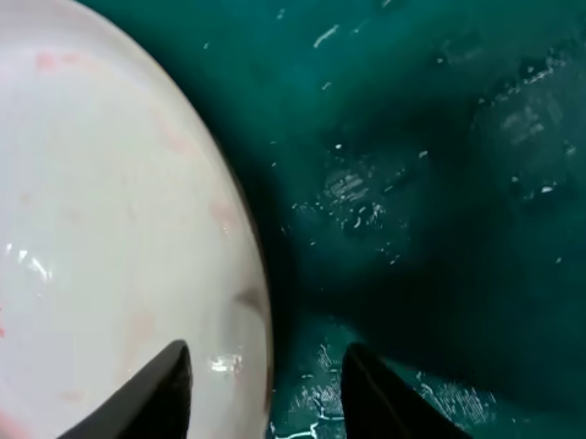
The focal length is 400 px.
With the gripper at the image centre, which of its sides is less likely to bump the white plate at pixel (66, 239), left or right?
right
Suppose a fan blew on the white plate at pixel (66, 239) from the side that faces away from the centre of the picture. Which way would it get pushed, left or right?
right
